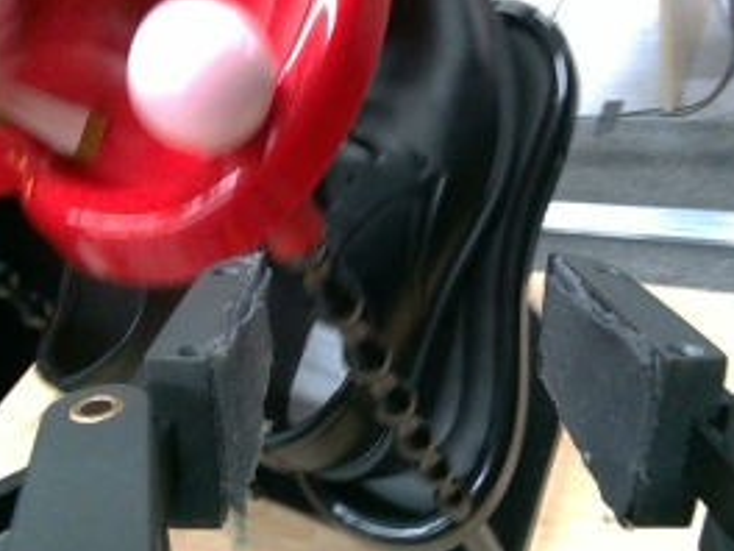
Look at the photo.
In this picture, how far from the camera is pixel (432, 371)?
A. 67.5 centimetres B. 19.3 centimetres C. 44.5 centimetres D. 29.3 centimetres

D

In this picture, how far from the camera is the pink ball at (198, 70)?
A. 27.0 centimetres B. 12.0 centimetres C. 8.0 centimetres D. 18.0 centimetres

B

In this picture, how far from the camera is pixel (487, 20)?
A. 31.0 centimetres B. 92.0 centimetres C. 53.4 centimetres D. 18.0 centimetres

A

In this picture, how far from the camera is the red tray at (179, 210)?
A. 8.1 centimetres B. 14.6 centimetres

B

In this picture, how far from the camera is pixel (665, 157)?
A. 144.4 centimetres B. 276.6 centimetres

A

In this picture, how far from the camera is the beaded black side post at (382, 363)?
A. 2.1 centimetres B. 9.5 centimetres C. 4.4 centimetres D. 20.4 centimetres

D

